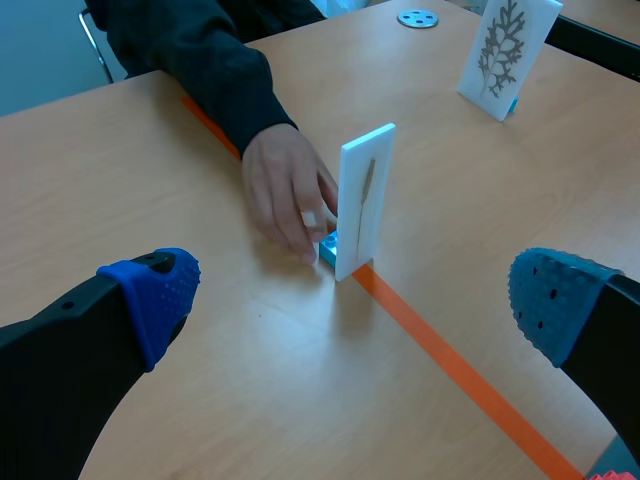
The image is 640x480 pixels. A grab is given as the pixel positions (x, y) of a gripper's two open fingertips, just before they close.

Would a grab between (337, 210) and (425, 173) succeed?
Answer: No

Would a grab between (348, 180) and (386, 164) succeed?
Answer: No

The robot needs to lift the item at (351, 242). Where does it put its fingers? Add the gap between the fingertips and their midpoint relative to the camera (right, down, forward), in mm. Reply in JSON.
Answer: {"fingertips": [[322, 190], [405, 152]], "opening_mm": 75, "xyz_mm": [31, -56, 284]}

